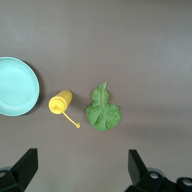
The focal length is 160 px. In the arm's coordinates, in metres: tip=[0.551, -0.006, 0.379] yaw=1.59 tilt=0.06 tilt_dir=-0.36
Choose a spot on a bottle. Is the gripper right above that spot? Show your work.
Bottle: at (61, 102)
Where the gripper would land: (92, 95)
Offset right in the picture ≈ -0.078 m
Offset up in the picture ≈ 0.006 m, after correcting for the viewing angle (in raw pixels, the point is below the landing spot)
Picture right, in the arm's axes = (cos(yaw), sin(yaw)) = (cos(1.59), sin(1.59)) = (-0.019, 1.000)
Picture up, in the arm's axes = (-sin(yaw), cos(yaw)) = (-1.000, -0.019)
Move = offset right × picture right + offset up × picture up = -0.078 × (-0.019, 1.000) + 0.006 × (-1.000, -0.019) = (-0.005, -0.078) m
Target = tip + move = (0.551, -0.006) + (-0.005, -0.078) = (0.546, -0.084) m
Distance to move = √((-0.005)² + (-0.078)²) = 0.078 m
Lined up (within 0.02 m)? 0.078 ≥ 0.02, so no
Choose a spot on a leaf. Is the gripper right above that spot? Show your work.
Leaf: at (103, 110)
Where the gripper would land: (92, 95)
Offset right in the picture ≈ 0.036 m
Offset up in the picture ≈ -0.052 m
Picture right, in the arm's axes = (cos(yaw), sin(yaw)) = (cos(1.59), sin(1.59)) = (-0.019, 1.000)
Picture up, in the arm's axes = (-sin(yaw), cos(yaw)) = (-1.000, -0.019)
Move = offset right × picture right + offset up × picture up = 0.036 × (-0.019, 1.000) + (-0.052) × (-1.000, -0.019) = (0.051, 0.037) m
Target = tip + move = (0.551, -0.006) + (0.051, 0.037) = (0.602, 0.031) m
Distance to move = √(0.051² + 0.037²) = 0.063 m
Lined up (within 0.02 m)? 0.063 ≥ 0.02, so no
